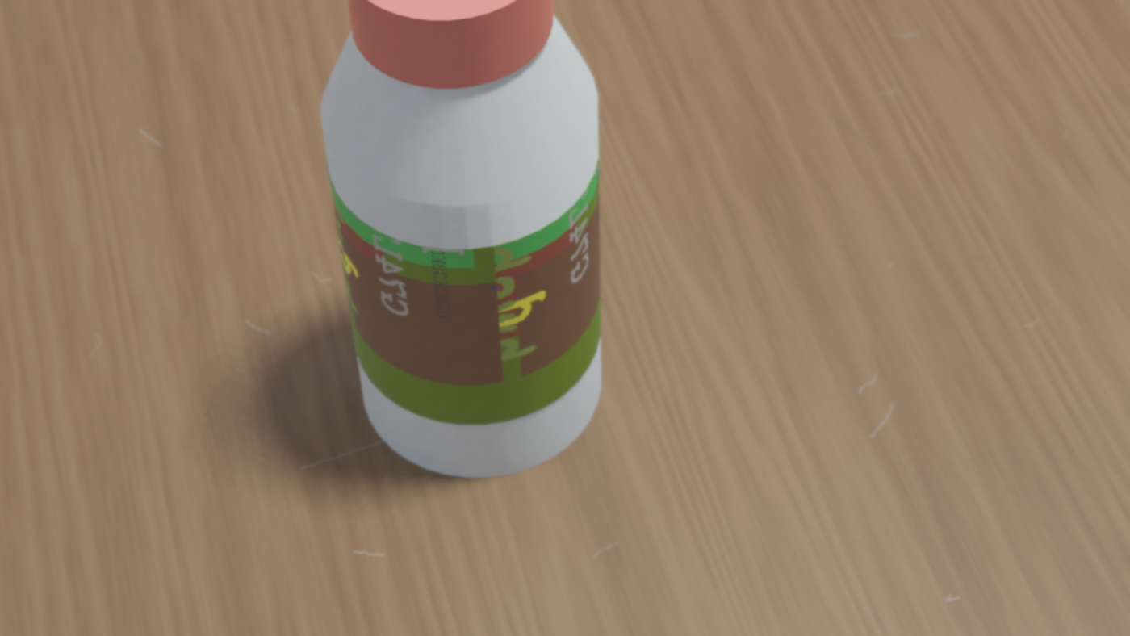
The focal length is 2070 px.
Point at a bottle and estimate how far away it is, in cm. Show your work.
Pixel: (468, 228)
Endpoints: (339, 240), (599, 235)
Size in pixels = √((599 − 339)² + (240 − 235)²) = 260 px
Real size ≈ 4.1 cm
Depth = focal length × real size ÷ size in pixels = 2070 × 4.1 ÷ 260 = 32.6 cm
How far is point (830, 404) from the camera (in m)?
0.366
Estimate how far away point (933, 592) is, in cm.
34.1
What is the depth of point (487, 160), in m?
0.303
